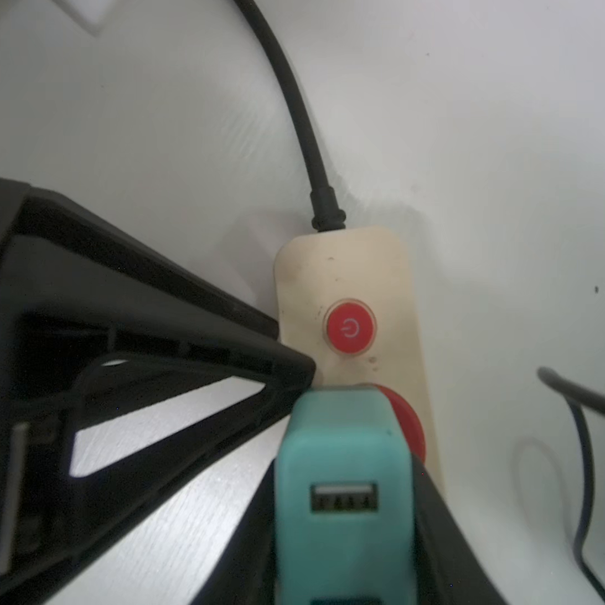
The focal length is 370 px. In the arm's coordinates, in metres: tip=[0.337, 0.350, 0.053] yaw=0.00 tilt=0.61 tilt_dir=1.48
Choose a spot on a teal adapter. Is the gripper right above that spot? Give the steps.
Teal adapter: pixel (342, 451)
Where the gripper would land: (344, 479)
Error right in the image ≈ -0.002 m
Error up in the image ≈ 0.014 m
Image right, in the arm's axes = (cos(yaw), sin(yaw)) = (cos(0.00), sin(0.00)) = (1.000, 0.000)
Image up, in the arm's axes = (-sin(yaw), cos(yaw)) = (0.000, 1.000)
Move = error right × image right + error up × image up = -0.002 × (1.000, 0.000) + 0.014 × (0.000, 1.000) = (-0.002, 0.014) m
Target = tip + move = (0.337, 0.350) + (-0.002, 0.014) = (0.335, 0.364) m
Length of the move = √((-0.002)² + 0.014²) = 0.014 m
Lined up (within 0.02 m)? 0.014 < 0.02, so yes
